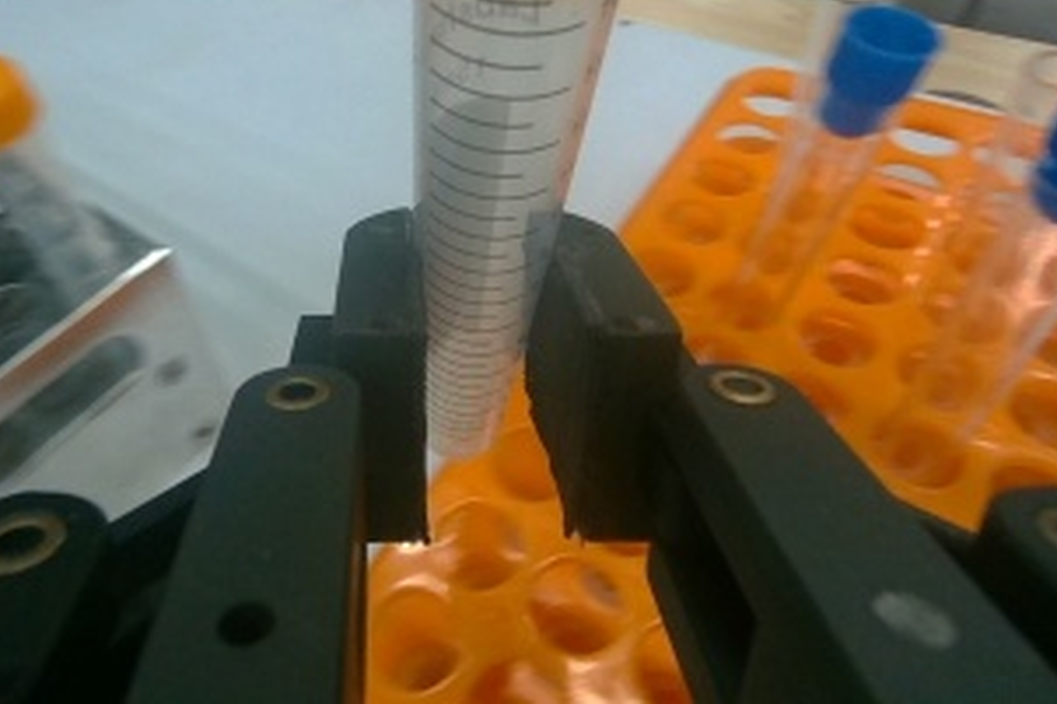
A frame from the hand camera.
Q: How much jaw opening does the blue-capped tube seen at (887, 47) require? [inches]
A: 0.6
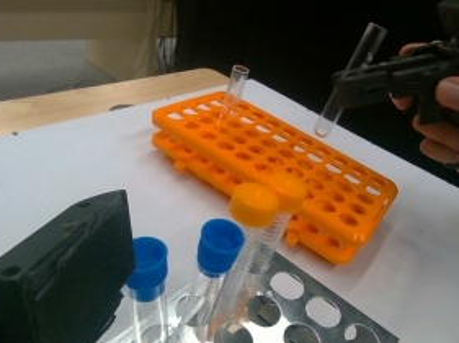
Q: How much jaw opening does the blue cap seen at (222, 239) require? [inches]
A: 0.6
